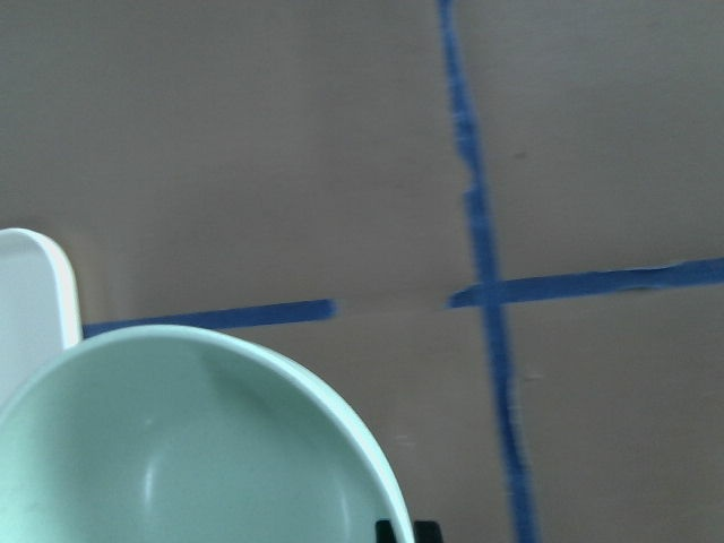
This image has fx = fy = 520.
Input: depth of the spot at pixel <411, 364>
Output: approximately 238 millimeters
Input: Could you estimate how far the spot at pixel <382, 255> is from the camera?
Output: approximately 242 millimeters
Input: Depth to the spot at pixel <74, 39>, please.
Output: approximately 296 millimeters
Input: Which is closer to the camera if you compare the spot at pixel <413, 89> and the spot at pixel <26, 247>?
Output: the spot at pixel <413, 89>
Input: Checking: how far is the spot at pixel <545, 493> from the spot at pixel <413, 89>?
Output: approximately 186 millimeters
Input: Work out which of the spot at pixel <169, 112> and the spot at pixel <545, 493> is closer to the camera.
Output: the spot at pixel <545, 493>
